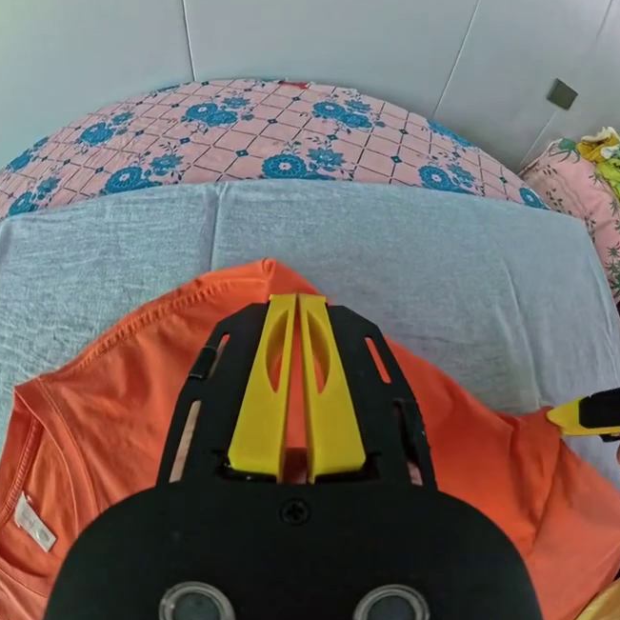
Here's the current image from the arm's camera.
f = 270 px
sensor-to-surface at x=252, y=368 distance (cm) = 8.3
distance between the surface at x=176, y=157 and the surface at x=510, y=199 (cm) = 47.0
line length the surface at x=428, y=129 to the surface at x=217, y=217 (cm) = 37.7
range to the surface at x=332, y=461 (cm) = 6.2
